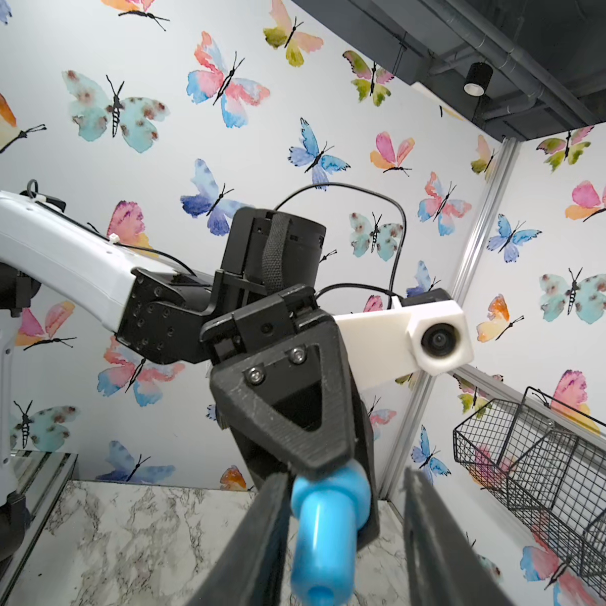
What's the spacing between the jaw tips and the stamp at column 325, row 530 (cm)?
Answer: 1.0
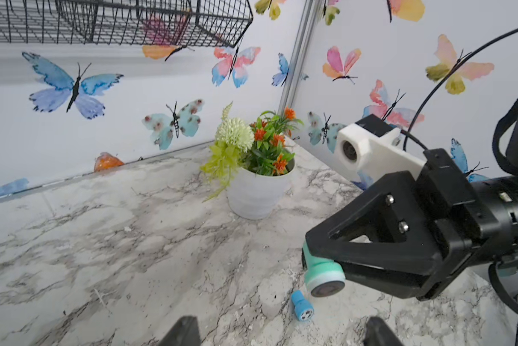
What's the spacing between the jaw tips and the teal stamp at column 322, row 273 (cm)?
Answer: 7.3
